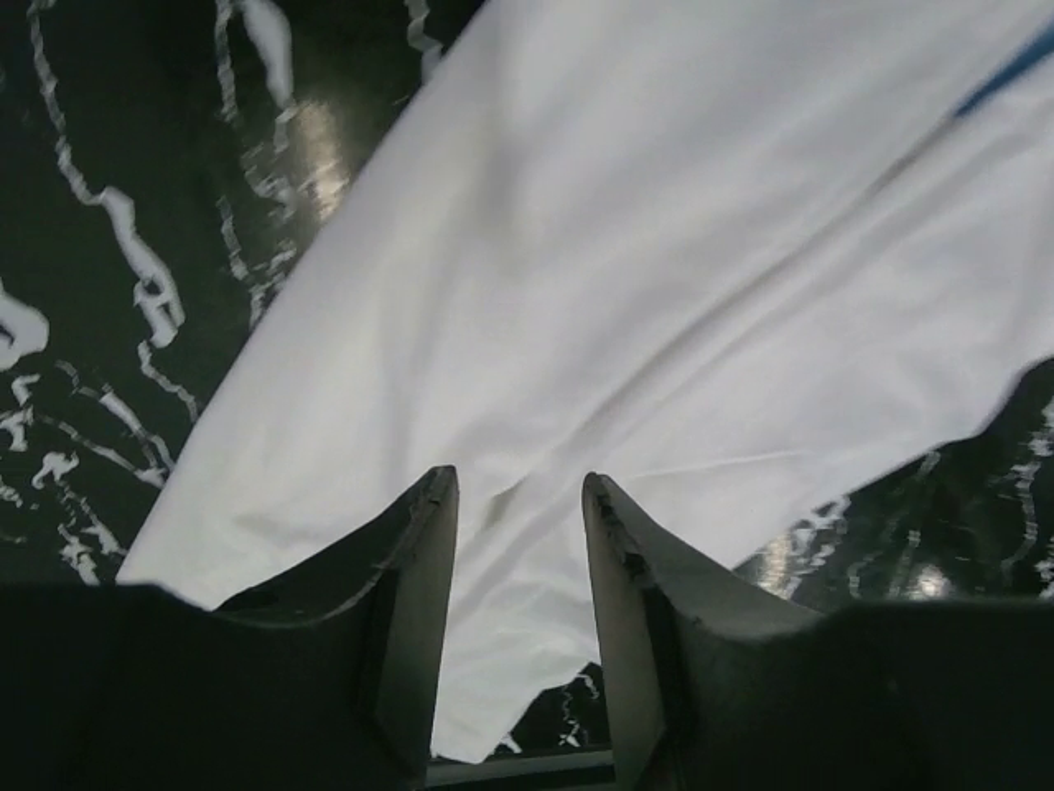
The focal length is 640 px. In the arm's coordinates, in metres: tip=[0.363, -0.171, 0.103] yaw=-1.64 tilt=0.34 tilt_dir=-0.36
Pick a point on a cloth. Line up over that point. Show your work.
Cloth: pixel (694, 251)
Going straight down, the gripper lands at: (500, 335)
Error right in the picture ~ 0.063 m
Error up in the picture ~ 0.029 m
Picture right, in the arm's axes = (cos(yaw), sin(yaw)) = (cos(-1.64), sin(-1.64)) = (-0.069, -0.998)
Picture up, in the arm's axes = (-sin(yaw), cos(yaw)) = (0.998, -0.069)
Move = error right * picture right + error up * picture up = 0.063 * (-0.069, -0.998) + 0.029 * (0.998, -0.069) = (0.025, -0.065) m
New position = tip + move = (0.363, -0.171) + (0.025, -0.065) = (0.388, -0.236) m
Length of the move = sqrt(0.025**2 + (-0.065)**2) = 0.070 m
Lined up before the move (within 0.02 m)? 0.070 >= 0.02, so no
